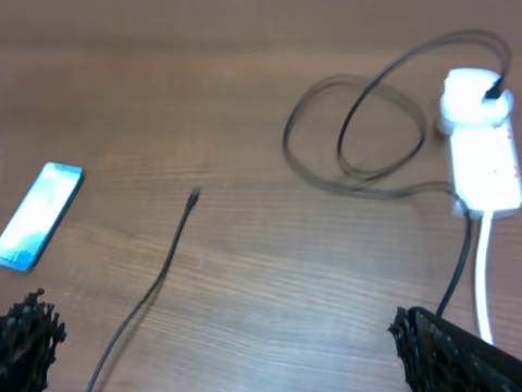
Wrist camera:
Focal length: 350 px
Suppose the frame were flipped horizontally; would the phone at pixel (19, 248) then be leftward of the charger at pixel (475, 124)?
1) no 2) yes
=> 1
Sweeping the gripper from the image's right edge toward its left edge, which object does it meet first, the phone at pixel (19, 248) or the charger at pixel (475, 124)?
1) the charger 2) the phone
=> 1
